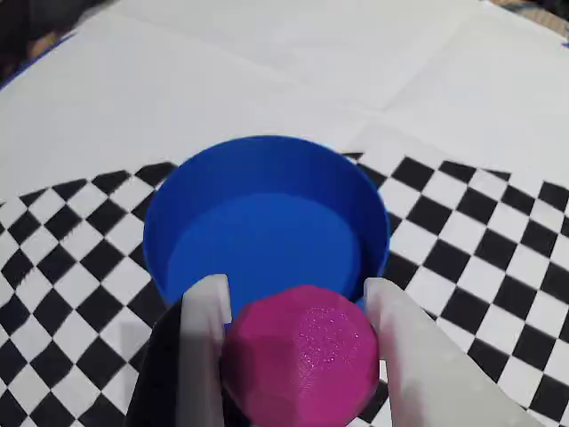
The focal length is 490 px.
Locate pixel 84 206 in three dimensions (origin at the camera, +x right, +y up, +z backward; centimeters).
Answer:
(-13.5, 0.2, -25.0)

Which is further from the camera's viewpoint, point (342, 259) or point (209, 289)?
point (342, 259)

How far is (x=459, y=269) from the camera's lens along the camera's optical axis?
23.0 centimetres

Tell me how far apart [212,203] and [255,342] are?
159 mm

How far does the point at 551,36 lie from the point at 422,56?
154 millimetres

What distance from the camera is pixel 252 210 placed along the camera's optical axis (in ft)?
0.819

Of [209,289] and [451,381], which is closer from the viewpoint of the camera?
[451,381]

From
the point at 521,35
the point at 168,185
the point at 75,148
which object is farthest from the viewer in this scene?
the point at 521,35

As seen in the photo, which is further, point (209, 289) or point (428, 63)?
point (428, 63)

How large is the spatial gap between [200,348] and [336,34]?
32.3cm

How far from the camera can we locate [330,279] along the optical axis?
0.225 meters

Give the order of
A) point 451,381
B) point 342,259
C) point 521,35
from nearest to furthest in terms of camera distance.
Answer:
point 451,381
point 342,259
point 521,35

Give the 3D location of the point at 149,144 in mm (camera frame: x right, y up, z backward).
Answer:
(-104, 40, -282)

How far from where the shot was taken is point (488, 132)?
0.294 metres

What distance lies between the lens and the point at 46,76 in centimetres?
33.9

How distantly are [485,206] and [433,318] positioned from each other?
77 mm

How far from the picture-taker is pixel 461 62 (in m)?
0.343

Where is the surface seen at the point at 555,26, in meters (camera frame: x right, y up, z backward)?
(0.235, 0.184, -0.399)

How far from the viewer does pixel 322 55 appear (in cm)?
34.3

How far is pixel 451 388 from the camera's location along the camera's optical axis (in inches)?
2.95

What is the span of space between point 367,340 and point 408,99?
0.789 feet

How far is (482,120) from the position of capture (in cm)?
30.0

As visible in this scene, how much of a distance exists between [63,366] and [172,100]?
0.192 meters
